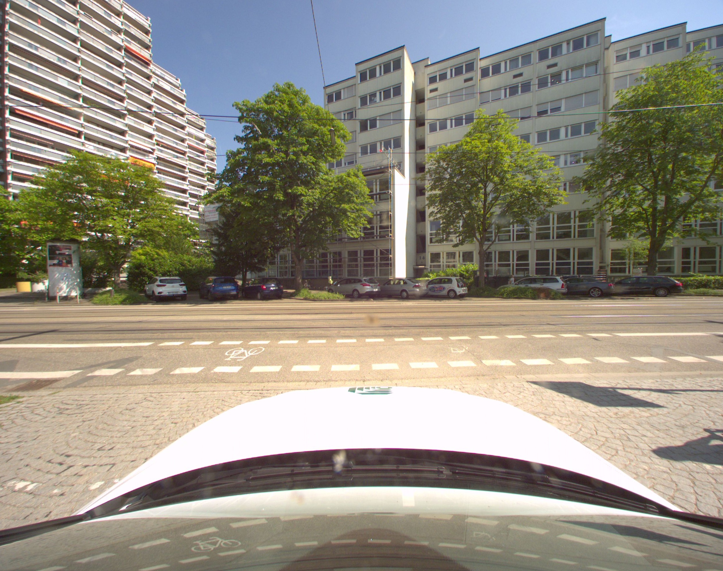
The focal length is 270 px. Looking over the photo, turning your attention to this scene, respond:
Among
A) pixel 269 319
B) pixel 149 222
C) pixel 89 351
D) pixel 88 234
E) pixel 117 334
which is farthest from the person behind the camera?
pixel 88 234

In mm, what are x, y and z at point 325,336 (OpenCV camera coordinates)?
(-1071, 1363, 7077)

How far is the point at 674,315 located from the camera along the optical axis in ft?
32.1

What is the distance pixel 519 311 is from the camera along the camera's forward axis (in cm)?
1138

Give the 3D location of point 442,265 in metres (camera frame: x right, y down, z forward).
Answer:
(8.81, -2.12, 31.31)

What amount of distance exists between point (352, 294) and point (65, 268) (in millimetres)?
19702

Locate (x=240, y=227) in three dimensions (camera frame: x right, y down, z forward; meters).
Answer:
(-8.62, -3.80, 18.54)

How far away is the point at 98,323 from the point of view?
9414mm

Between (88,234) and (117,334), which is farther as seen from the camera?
(88,234)

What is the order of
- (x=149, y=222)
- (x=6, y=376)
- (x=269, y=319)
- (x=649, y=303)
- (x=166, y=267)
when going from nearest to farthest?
(x=6, y=376), (x=269, y=319), (x=649, y=303), (x=149, y=222), (x=166, y=267)

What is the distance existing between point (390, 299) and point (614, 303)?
465 inches

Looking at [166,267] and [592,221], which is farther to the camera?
[592,221]

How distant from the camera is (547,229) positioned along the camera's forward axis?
105ft

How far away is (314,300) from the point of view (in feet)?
55.2

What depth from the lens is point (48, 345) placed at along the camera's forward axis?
658 centimetres

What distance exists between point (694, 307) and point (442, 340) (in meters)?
13.4

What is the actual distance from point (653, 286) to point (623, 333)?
17.1m

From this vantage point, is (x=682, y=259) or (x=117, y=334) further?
(x=682, y=259)

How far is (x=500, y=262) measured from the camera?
34.7 m

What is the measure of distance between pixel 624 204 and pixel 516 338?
25150 mm

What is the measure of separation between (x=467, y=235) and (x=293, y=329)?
57.0 feet

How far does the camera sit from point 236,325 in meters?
8.63

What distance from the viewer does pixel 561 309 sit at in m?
11.8
